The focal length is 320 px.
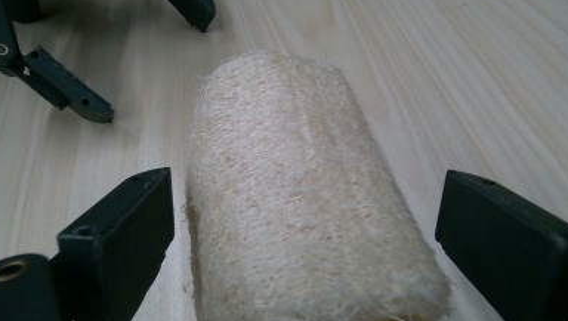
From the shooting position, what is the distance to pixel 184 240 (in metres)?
0.131

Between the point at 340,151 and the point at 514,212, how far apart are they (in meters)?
0.039

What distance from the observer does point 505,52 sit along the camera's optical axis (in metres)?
0.171

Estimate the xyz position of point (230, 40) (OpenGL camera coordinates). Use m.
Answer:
(-0.033, 0.073, -0.195)

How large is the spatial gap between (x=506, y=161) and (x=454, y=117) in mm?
29

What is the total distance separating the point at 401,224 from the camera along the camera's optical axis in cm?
7.3

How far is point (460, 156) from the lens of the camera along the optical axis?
142 millimetres

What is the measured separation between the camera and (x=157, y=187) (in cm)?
8.0

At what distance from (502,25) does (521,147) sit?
0.082 meters

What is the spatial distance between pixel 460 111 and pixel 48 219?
7.77 inches

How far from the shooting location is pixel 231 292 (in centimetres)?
6.7

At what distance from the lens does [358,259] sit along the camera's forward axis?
6.5 centimetres

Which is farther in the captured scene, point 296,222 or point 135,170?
point 135,170

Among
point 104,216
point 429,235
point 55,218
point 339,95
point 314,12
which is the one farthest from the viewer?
point 314,12

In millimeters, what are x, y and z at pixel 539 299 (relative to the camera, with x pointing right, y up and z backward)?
(50, -27, -64)

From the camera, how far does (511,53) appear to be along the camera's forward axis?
170 millimetres

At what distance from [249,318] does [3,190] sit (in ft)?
0.518

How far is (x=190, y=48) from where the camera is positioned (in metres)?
0.195

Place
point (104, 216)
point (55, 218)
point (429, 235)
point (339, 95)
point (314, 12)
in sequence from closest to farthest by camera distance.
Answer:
point (104, 216)
point (339, 95)
point (429, 235)
point (55, 218)
point (314, 12)

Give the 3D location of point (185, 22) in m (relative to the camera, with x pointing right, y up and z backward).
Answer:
(-0.065, 0.091, -0.209)

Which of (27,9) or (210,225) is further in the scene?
(27,9)

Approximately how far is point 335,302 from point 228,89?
62mm

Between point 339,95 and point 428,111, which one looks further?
point 428,111
